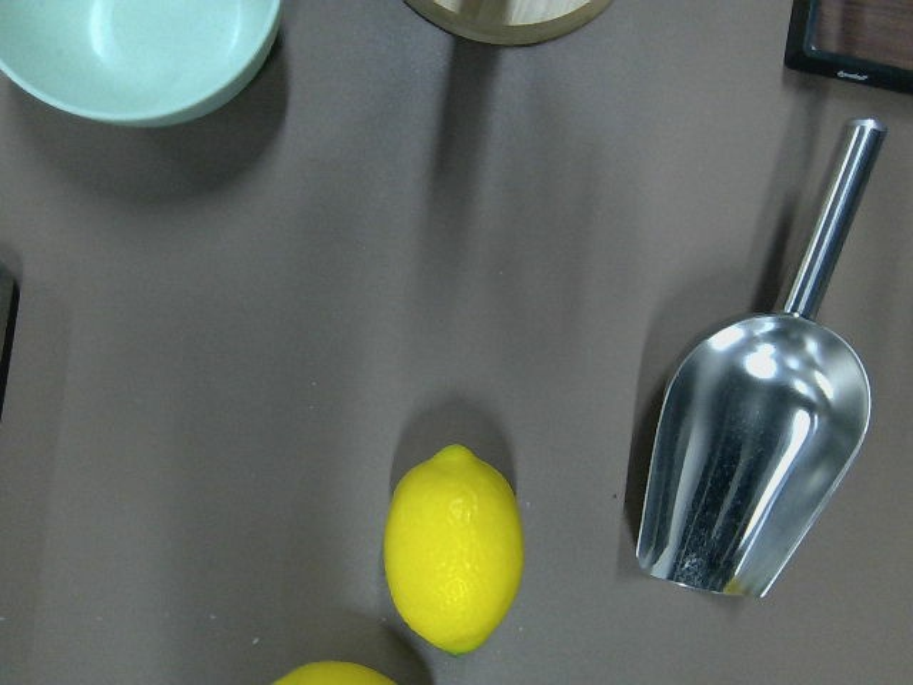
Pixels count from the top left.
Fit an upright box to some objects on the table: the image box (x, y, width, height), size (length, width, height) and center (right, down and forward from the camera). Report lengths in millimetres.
yellow lemon: [384, 445, 140, 209]; [74, 68, 64]; [-3, 90, 308] mm
metal scoop: [636, 120, 250, 477]; [225, 93, 59]; [147, 13, 321] mm

